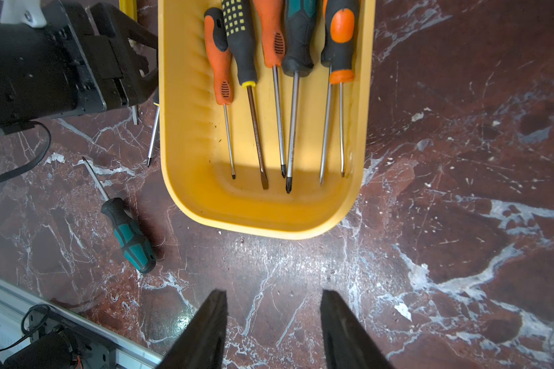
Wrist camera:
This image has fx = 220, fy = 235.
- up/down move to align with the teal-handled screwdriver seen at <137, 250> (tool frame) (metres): down: 0.11
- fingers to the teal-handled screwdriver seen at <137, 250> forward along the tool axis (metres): 0.14
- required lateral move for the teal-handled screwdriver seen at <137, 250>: left
